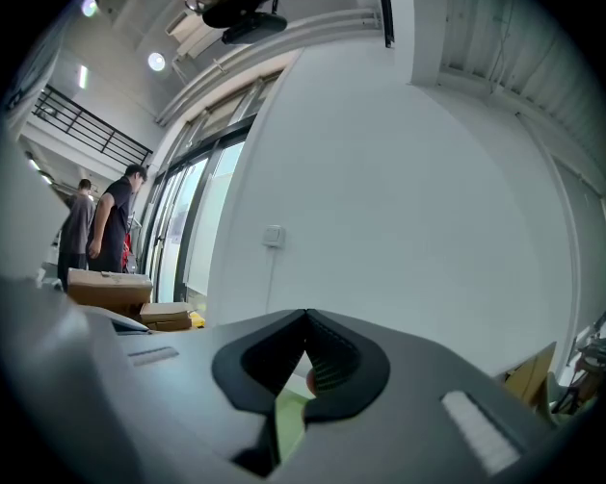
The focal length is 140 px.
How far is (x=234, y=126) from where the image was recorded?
1398mm

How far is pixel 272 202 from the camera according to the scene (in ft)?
2.202

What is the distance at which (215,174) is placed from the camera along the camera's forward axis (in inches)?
58.33

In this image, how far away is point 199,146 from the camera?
1.634 meters

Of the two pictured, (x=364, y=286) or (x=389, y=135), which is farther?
(x=389, y=135)

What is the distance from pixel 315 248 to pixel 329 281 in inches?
5.34

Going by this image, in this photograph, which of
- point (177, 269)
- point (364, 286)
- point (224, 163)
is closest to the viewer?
point (364, 286)

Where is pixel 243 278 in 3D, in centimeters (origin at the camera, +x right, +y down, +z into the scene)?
(-28.1, 17.3, 64.9)

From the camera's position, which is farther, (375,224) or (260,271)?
(260,271)

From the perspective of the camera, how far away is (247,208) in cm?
71.9

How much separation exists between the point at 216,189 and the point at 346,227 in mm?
1466

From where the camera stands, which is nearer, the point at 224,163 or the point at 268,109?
the point at 268,109

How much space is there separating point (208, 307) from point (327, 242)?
70.3 centimetres

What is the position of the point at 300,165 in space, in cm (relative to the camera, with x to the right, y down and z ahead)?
(-1.5, -37.1, 65.6)

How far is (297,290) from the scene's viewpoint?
0.553 meters

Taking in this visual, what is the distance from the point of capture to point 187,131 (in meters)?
2.683

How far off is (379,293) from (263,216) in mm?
583

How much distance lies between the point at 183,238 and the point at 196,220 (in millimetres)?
227

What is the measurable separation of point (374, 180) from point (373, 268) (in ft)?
1.150

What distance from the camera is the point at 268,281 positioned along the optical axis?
1.976 feet

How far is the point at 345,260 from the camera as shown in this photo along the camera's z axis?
512 mm

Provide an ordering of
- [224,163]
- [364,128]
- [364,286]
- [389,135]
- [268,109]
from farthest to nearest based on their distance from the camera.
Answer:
1. [224,163]
2. [268,109]
3. [364,128]
4. [389,135]
5. [364,286]

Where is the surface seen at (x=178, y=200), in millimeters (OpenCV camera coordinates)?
(-1764, -572, 1657)
